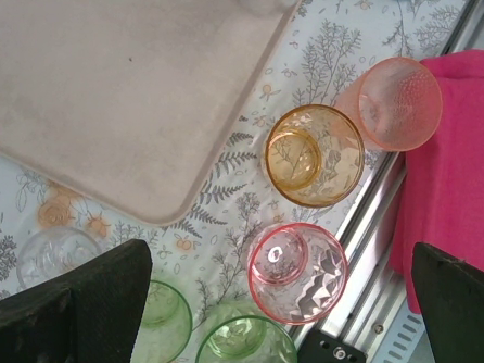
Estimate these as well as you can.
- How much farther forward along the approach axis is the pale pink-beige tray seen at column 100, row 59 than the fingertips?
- Around 261 mm forward.
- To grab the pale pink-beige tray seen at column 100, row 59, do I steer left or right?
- It's left for the pale pink-beige tray seen at column 100, row 59.
